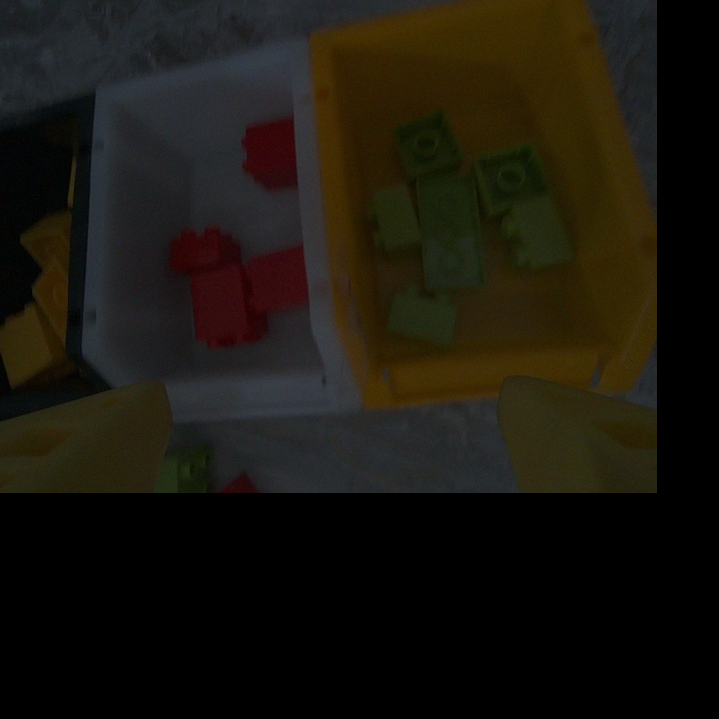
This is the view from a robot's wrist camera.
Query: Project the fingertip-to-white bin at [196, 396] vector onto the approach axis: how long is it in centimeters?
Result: 8.2
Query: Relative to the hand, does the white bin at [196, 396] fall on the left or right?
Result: left
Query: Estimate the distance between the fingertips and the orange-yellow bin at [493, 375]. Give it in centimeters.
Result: 11.0
